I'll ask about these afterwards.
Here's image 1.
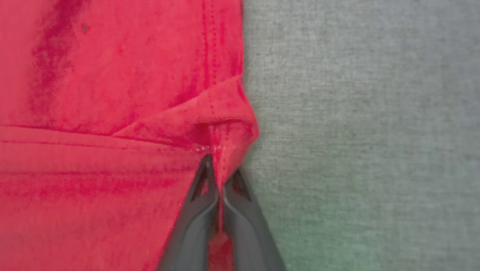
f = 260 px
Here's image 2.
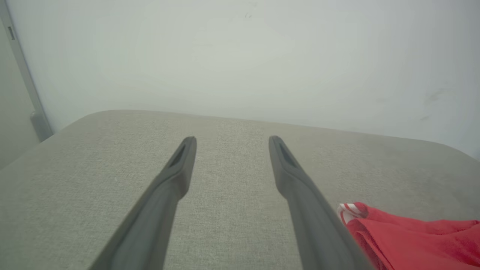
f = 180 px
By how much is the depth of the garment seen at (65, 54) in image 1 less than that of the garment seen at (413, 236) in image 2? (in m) 0.099 m
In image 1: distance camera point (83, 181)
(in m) 0.100 m
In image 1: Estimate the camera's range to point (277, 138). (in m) 0.104 m
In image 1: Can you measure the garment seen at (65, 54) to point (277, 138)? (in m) 0.103 m
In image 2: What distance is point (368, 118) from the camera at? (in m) 0.683 m
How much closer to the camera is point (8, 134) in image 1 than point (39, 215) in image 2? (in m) 0.099 m
